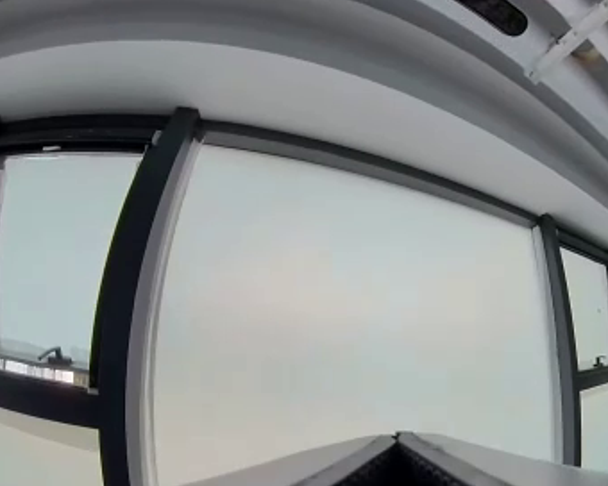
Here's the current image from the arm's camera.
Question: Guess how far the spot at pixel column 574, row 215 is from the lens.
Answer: The spot at pixel column 574, row 215 sits about 38.5 inches away.

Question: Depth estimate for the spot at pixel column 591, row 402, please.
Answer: Roughly 27.8 inches.

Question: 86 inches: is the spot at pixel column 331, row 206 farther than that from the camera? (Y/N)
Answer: N.

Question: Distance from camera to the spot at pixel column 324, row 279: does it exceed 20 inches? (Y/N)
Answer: Y.

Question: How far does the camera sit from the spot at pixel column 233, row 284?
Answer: The camera is 31.3 inches from the spot at pixel column 233, row 284.

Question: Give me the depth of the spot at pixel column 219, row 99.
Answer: I'd say 34.5 inches.

